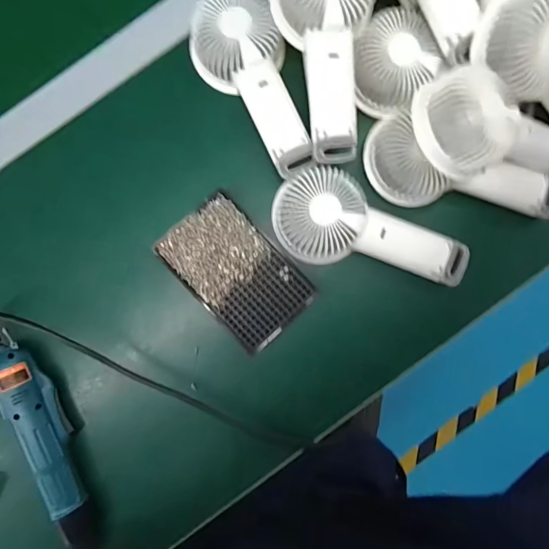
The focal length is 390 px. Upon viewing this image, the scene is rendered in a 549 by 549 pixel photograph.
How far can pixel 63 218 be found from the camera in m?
0.395

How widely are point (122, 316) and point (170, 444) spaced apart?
5.68 inches

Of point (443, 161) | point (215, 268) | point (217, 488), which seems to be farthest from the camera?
point (217, 488)

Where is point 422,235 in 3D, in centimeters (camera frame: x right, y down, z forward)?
(13.4, -3.6, 35.5)

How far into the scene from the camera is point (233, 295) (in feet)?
1.204

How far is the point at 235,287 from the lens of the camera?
14.44 inches

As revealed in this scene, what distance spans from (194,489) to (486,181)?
41.3 centimetres

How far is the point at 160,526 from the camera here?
379 mm

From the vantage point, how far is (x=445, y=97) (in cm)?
31.0

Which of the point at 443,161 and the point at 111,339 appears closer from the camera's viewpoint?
the point at 443,161

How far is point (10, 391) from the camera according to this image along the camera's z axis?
33.1cm

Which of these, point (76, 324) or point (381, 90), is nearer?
point (381, 90)

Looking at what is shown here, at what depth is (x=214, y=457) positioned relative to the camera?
405 millimetres

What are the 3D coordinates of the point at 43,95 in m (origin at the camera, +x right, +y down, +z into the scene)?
(-0.230, -0.178, 0.379)

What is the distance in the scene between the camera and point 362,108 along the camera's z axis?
37.7 cm

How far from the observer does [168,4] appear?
1.261 ft

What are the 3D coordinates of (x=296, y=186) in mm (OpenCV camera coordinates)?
(20, -80, 354)

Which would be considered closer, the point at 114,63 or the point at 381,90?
the point at 381,90

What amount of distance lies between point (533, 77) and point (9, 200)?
1.580ft

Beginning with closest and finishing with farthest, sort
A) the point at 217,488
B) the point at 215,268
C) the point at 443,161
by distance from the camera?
1. the point at 443,161
2. the point at 215,268
3. the point at 217,488

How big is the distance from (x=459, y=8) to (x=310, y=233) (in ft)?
0.739

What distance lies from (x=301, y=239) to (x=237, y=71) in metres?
0.164

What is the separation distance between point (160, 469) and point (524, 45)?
0.500m
